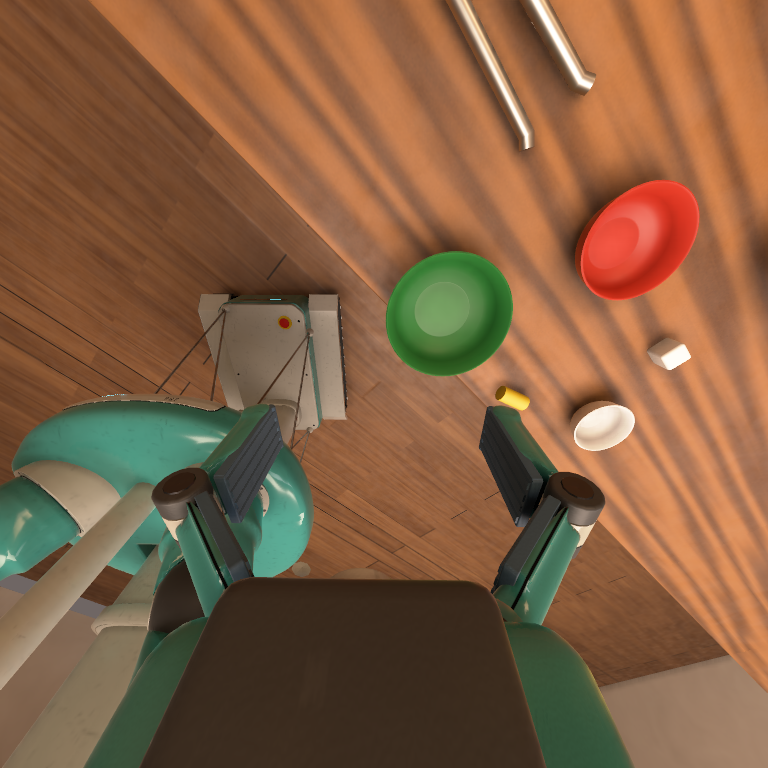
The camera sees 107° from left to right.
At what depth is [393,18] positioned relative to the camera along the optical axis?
25.9cm

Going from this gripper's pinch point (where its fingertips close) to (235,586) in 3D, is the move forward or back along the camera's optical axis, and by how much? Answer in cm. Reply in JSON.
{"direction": "back", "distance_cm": 10.3}

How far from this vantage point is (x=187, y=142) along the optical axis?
2.974 feet

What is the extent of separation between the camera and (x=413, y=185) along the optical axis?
319 millimetres

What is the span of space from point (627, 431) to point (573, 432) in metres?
0.08

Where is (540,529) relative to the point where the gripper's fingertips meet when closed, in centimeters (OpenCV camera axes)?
(4.3, 1.9, -6.0)

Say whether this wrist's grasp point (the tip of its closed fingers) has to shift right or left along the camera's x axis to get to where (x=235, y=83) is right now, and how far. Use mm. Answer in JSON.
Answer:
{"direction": "left", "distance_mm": 147}

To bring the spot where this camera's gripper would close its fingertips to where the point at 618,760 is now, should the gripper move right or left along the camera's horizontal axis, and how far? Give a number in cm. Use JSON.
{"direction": "right", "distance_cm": 3.0}

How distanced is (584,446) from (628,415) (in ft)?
0.25

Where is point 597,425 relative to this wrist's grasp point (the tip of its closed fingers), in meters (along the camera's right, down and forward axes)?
(0.353, 0.049, 0.328)

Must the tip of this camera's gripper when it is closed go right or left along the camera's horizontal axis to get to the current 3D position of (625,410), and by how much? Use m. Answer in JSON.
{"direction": "right", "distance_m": 0.360}

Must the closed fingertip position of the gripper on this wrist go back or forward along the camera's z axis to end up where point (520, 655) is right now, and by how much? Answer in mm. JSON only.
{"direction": "back", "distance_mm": 93}

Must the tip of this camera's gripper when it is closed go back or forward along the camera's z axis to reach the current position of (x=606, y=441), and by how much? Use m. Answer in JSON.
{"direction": "forward", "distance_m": 0.316}

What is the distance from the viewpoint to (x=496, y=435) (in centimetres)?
11.6

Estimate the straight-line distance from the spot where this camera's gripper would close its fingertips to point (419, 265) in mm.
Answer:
234

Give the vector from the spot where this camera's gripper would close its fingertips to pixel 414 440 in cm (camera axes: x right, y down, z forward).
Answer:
(16.1, 27.6, 134.0)

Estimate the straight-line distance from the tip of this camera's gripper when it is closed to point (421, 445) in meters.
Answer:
1.40

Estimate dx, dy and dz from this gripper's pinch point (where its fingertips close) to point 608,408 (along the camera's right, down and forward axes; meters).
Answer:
(0.356, 0.019, 0.309)

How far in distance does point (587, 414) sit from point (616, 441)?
0.08 meters

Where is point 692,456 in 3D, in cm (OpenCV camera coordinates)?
(55.0, 12.9, 50.1)
